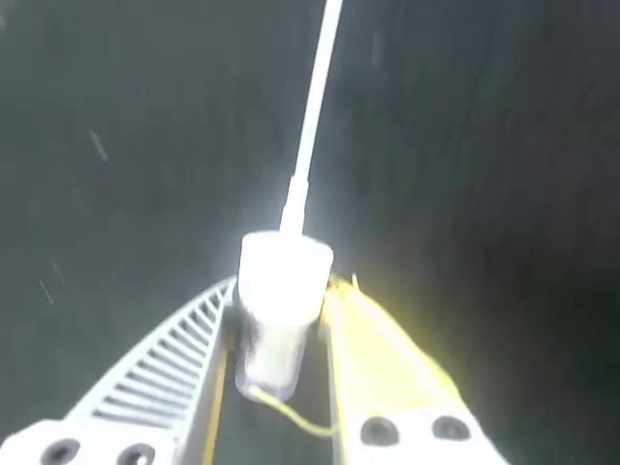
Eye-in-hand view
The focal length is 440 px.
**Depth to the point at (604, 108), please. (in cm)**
Approximately 24.0 cm.

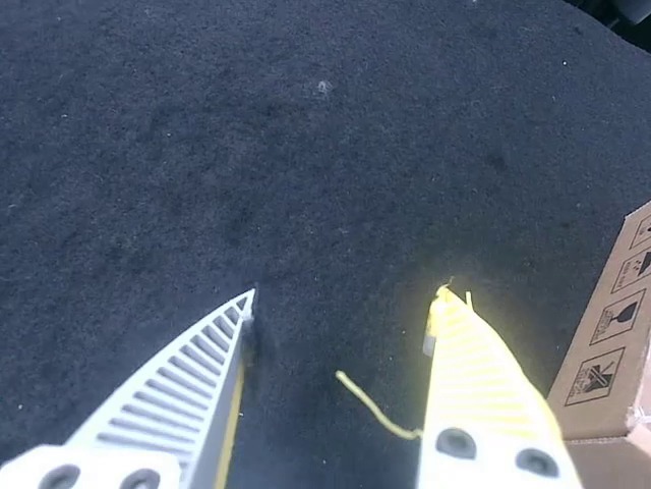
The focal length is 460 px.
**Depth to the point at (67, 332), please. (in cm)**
Approximately 16.5 cm.

